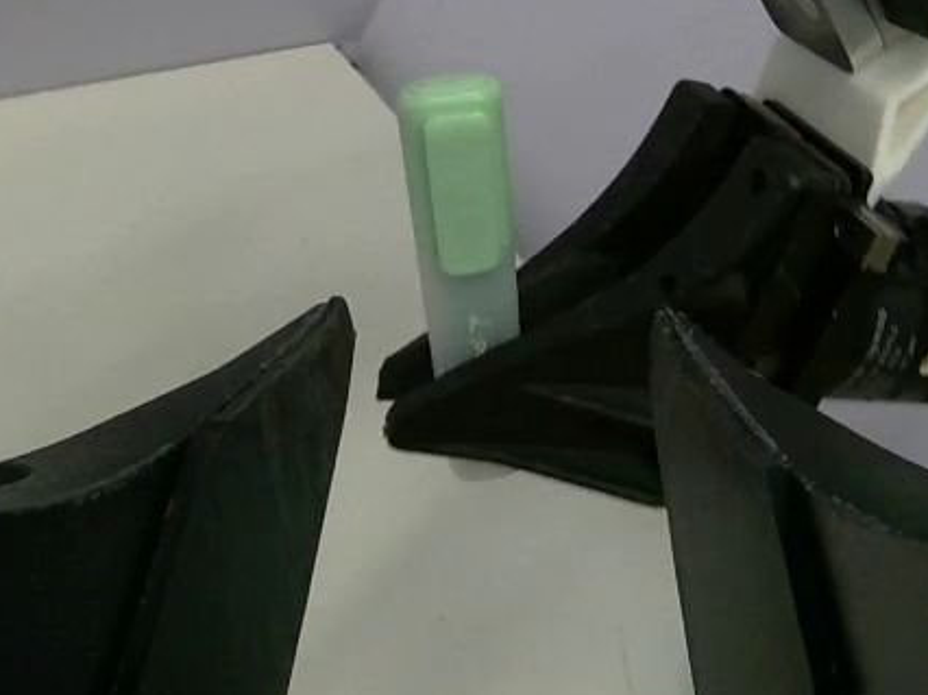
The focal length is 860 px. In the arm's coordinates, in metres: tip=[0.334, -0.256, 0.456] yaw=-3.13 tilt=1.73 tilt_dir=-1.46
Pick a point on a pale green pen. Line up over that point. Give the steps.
Pale green pen: pixel (452, 112)
Spot straight below the gripper: below the image
Error right in the image ~ -0.016 m
Error up in the image ~ 0.051 m
Image right, in the arm's axes = (cos(yaw), sin(yaw)) = (cos(-3.13), sin(-3.13)) = (-1.000, -0.012)
Image up, in the arm's axes = (-sin(yaw), cos(yaw)) = (0.012, -1.000)
Move = error right * image right + error up * image up = -0.016 * (-1.000, -0.012) + 0.051 * (0.012, -1.000) = (0.017, -0.051) m
Target = tip + move = (0.334, -0.256) + (0.017, -0.051) = (0.351, -0.307) m
Length of the move = sqrt(0.017**2 + (-0.051)**2) = 0.054 m
Lined up to begin with (within 0.02 m)? 0.054 >= 0.02, so no
